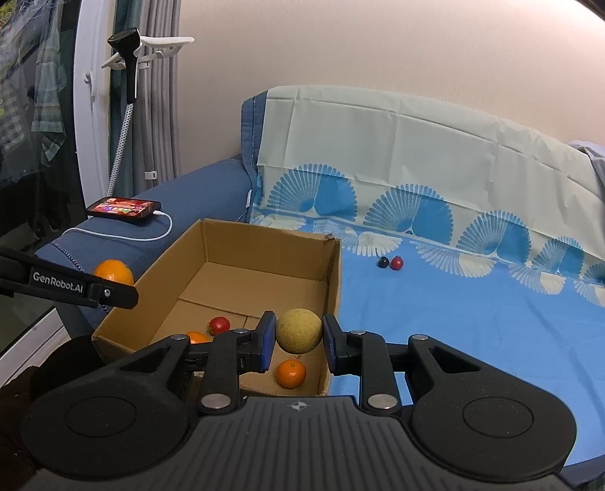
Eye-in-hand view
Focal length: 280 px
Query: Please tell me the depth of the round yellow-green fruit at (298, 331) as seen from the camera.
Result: Approx. 5.2 inches
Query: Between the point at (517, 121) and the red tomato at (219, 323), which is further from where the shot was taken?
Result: The point at (517, 121)
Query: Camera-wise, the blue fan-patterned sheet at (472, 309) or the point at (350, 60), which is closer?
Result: The blue fan-patterned sheet at (472, 309)
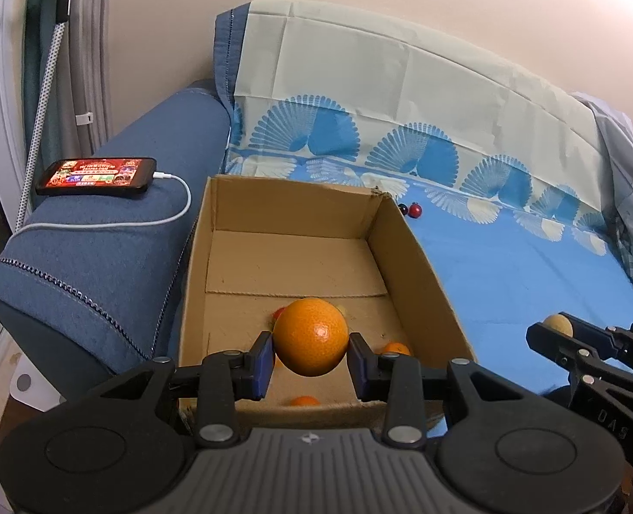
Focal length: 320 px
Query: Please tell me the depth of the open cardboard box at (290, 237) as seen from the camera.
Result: Approx. 21.0 inches
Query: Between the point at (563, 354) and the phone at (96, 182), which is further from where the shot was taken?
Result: The phone at (96, 182)
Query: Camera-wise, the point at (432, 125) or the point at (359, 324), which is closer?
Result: The point at (359, 324)
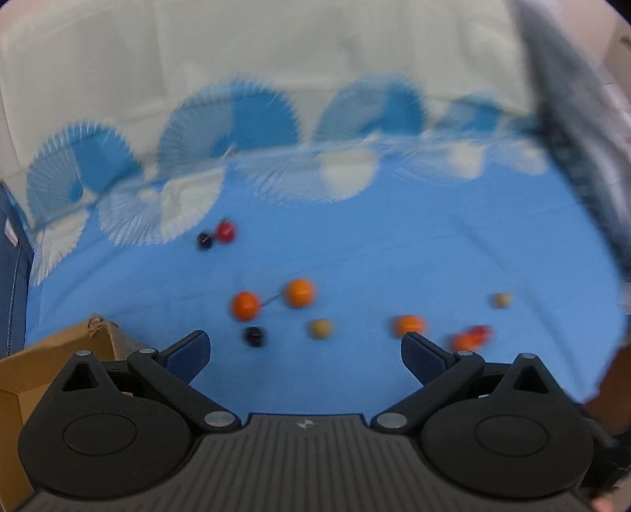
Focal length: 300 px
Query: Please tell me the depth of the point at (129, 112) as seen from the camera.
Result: Approx. 14.6 inches
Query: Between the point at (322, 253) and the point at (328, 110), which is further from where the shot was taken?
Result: The point at (328, 110)
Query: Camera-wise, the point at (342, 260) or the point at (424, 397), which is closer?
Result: The point at (424, 397)
